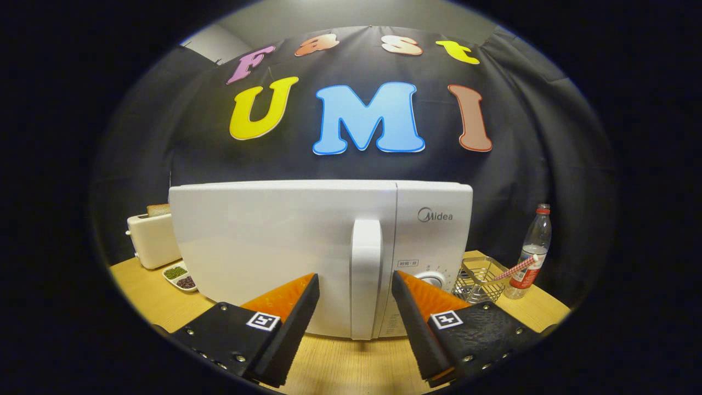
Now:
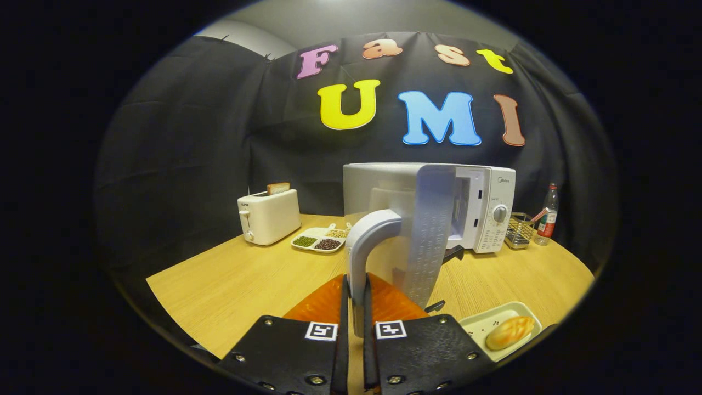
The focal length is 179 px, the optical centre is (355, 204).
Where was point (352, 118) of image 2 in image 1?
[257, 125]
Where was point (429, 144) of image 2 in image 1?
[348, 153]
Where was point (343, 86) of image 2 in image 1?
[260, 88]
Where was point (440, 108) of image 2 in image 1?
[367, 104]
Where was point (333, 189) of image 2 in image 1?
hidden
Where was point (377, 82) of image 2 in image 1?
[295, 79]
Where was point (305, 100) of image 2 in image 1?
[223, 107]
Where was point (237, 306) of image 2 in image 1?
out of view
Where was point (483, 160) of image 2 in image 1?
[431, 172]
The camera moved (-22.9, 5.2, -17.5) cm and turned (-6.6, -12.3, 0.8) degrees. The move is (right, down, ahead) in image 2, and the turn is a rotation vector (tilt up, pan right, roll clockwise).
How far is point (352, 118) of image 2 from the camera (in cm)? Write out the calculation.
In image 1: (257, 125)
Lens distortion: too large to triangulate
Depth: about 70.9 cm
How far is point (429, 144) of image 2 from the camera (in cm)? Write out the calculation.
In image 1: (348, 153)
Lens distortion: too large to triangulate
Depth: about 64.1 cm
